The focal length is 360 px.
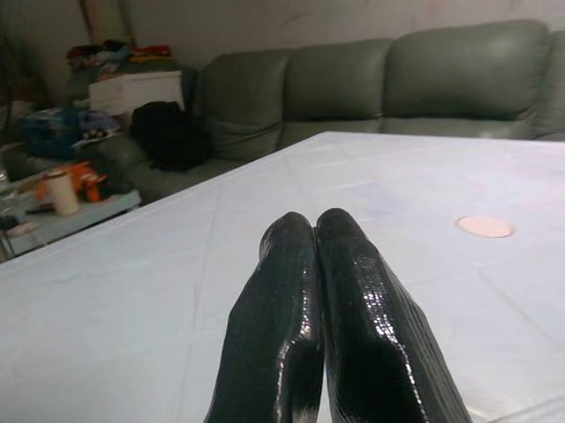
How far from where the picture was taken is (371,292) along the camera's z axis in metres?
0.062

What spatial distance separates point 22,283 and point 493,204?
18.86 inches

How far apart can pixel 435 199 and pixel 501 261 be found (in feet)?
0.451

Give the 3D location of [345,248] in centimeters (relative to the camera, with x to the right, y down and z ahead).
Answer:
(1.3, 0.9, 7.4)

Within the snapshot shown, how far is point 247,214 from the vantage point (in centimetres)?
42.0

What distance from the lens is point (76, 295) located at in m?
0.293

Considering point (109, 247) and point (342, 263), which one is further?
point (109, 247)

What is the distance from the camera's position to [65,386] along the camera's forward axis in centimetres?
21.0

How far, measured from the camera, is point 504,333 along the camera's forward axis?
22.2 centimetres

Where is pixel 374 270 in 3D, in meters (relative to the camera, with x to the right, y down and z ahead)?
(0.017, 0.012, 0.066)

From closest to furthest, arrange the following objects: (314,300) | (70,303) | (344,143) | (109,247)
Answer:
(314,300) < (70,303) < (109,247) < (344,143)

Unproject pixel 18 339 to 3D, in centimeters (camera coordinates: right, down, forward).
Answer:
(-18.2, 9.2, 24.9)

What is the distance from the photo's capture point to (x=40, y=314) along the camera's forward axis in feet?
0.896

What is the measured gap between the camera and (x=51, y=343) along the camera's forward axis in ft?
0.797

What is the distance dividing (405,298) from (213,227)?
34.3 cm

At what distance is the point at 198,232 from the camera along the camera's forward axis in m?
0.387

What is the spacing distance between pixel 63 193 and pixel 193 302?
1.114m

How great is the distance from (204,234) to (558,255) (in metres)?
0.324

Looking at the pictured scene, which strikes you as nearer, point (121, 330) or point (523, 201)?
point (121, 330)

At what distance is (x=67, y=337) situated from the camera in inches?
9.74

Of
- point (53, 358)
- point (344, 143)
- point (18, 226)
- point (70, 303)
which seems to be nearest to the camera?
point (53, 358)

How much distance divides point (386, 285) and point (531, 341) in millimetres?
212

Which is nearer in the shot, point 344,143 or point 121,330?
point 121,330
